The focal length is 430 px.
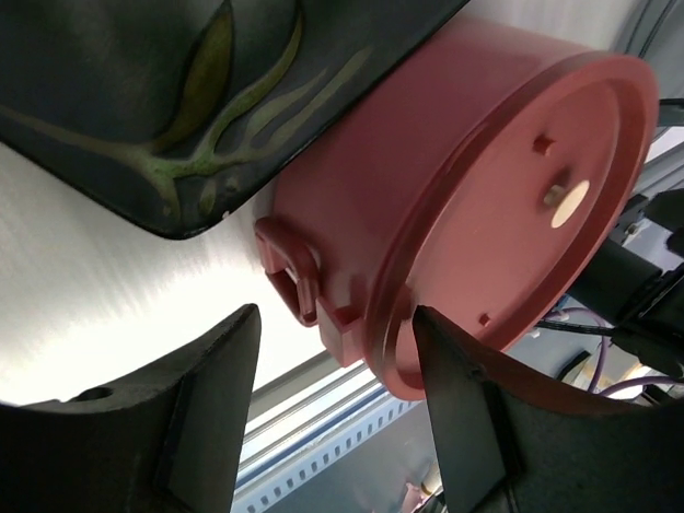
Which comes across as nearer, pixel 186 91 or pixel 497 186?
pixel 186 91

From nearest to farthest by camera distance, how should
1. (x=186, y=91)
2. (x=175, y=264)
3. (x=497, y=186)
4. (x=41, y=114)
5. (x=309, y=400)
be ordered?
(x=41, y=114) < (x=186, y=91) < (x=497, y=186) < (x=175, y=264) < (x=309, y=400)

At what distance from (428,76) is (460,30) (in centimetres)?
2.7

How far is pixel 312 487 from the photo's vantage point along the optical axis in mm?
358

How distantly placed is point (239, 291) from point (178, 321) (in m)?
0.03

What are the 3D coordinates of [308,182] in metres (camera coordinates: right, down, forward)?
(-0.011, -0.024, 0.141)

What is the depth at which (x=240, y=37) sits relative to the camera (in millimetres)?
117

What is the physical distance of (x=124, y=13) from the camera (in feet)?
0.32

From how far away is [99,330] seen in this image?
6.09 inches

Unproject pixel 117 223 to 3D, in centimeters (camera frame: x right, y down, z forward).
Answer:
(-7.2, -1.1, 13.7)

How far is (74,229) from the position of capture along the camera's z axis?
0.425 feet

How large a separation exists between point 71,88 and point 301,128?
60mm

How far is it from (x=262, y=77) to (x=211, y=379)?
0.09 metres

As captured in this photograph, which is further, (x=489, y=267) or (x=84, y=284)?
(x=489, y=267)

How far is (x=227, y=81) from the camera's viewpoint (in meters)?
0.12

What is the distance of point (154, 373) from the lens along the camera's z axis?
8.6 cm

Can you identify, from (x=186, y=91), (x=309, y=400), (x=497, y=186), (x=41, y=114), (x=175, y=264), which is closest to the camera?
(x=41, y=114)

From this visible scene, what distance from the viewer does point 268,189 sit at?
163mm

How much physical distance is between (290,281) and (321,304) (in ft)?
0.12

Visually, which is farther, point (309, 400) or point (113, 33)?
point (309, 400)

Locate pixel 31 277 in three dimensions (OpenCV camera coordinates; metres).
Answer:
(-0.095, 0.006, 0.130)

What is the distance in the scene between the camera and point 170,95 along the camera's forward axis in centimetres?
11.2

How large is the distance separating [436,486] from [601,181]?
0.50m
